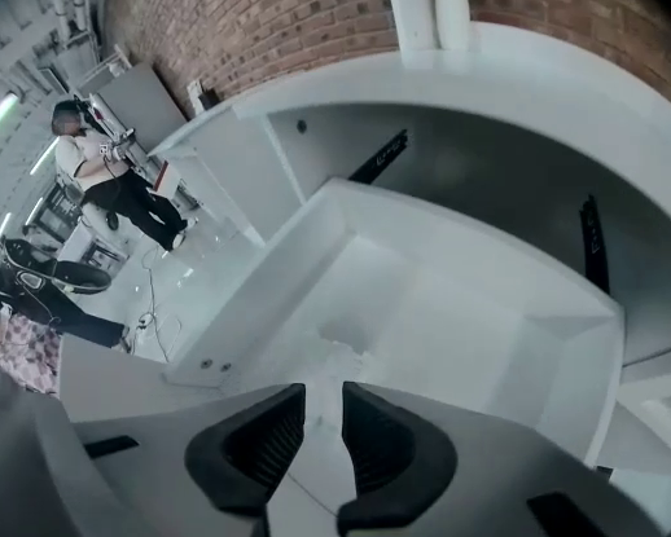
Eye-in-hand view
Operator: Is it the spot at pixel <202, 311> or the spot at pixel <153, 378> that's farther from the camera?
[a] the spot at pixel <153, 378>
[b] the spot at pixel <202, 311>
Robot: [b]
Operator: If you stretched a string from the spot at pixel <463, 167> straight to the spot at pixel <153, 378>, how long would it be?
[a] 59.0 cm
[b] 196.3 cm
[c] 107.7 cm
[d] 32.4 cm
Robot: [a]
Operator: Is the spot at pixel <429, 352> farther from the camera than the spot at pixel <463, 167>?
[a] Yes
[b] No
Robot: [b]
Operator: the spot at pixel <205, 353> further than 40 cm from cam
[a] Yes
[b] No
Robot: [b]
